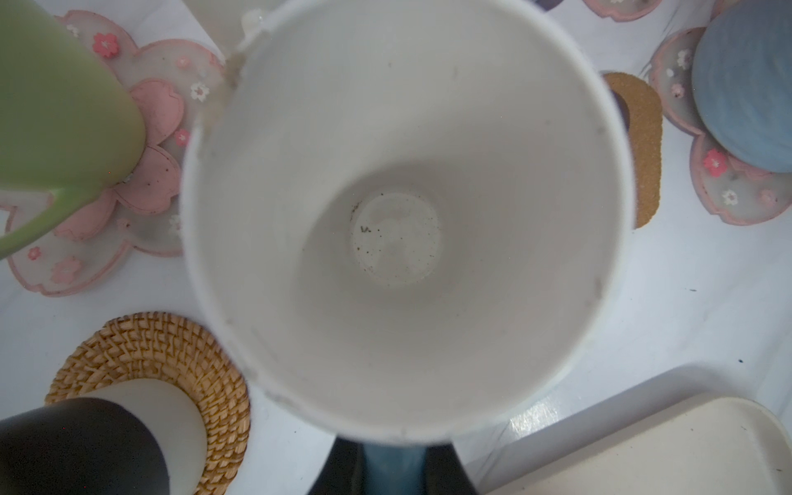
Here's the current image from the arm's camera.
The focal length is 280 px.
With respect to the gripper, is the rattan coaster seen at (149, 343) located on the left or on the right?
From what I can see, left.
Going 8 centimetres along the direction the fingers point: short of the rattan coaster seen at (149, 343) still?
no
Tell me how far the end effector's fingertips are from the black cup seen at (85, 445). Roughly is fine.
It measures 11 centimetres.
